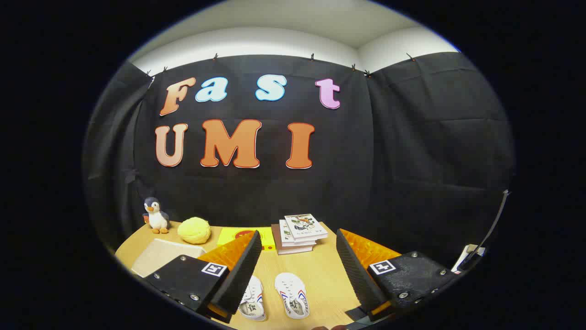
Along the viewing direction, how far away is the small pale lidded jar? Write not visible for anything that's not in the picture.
not visible
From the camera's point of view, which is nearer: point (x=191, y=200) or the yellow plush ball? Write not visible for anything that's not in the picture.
The closer one is the yellow plush ball.
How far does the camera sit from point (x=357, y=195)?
Approximately 1.048 m.
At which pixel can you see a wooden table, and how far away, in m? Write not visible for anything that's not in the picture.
(x=320, y=270), 0.435 m
